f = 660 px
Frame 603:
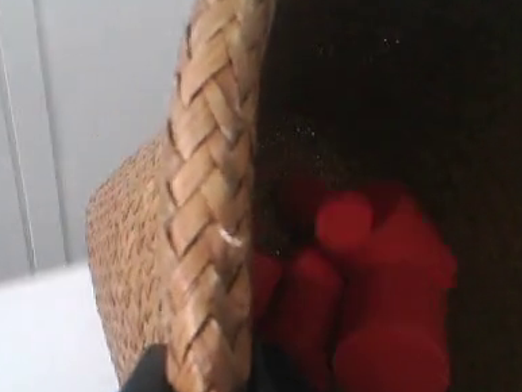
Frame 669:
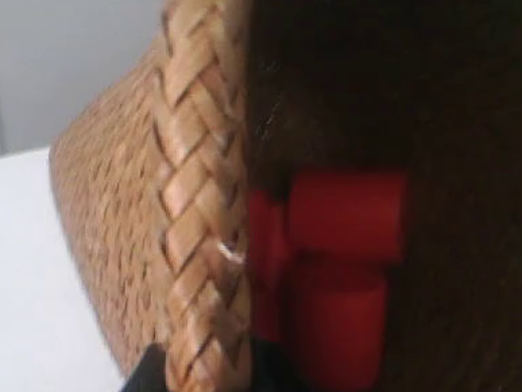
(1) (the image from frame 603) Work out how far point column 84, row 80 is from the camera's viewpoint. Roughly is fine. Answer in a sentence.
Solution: The range from the camera to point column 84, row 80 is 88 cm.
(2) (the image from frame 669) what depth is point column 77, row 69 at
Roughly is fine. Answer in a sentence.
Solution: The depth of point column 77, row 69 is 73 cm.
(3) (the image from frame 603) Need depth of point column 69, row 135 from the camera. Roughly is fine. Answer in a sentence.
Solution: Looking through the camera, point column 69, row 135 is about 89 cm away.
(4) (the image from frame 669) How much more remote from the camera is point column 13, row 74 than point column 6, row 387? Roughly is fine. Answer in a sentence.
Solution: Relative to the camera, point column 13, row 74 is deeper than point column 6, row 387 by 21 cm.
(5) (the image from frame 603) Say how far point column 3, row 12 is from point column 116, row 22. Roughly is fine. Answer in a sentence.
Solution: Measured in 3D, the distance from point column 3, row 12 to point column 116, row 22 is 15 cm.
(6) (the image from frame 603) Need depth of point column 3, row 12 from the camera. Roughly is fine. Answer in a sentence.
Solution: From the look of it, point column 3, row 12 is 81 cm from the camera.
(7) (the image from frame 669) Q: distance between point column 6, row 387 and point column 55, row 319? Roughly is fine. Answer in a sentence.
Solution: A string stretched from point column 6, row 387 to point column 55, row 319 would measure 7 cm.
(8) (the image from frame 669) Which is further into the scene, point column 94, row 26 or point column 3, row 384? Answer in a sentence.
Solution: Comparing point column 94, row 26 with point column 3, row 384, the object at greater depth is point column 94, row 26.
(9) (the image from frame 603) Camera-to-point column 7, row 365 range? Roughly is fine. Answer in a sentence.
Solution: Point column 7, row 365 sits 58 cm from the camera.
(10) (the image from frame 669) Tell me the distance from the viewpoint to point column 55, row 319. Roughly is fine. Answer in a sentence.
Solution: Along the camera's viewing axis, point column 55, row 319 is 53 cm out.
